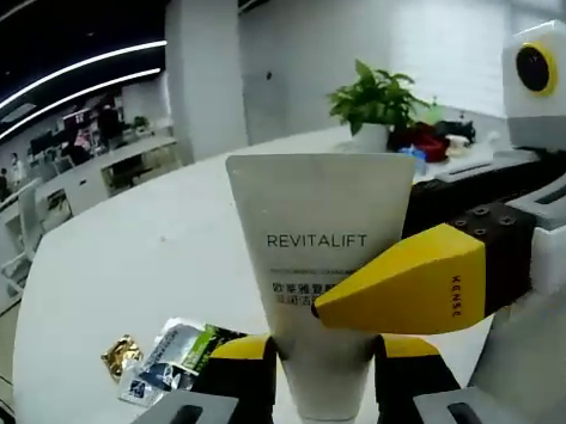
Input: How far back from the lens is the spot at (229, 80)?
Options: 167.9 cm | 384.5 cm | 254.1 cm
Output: 254.1 cm
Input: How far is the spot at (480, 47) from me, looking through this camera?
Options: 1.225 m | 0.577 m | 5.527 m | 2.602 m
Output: 1.225 m
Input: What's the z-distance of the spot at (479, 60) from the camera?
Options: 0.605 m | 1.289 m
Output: 1.289 m
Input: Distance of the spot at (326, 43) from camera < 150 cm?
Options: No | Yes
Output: No
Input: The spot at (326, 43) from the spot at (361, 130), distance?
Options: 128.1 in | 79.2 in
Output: 79.2 in
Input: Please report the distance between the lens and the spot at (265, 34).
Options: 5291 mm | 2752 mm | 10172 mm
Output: 2752 mm
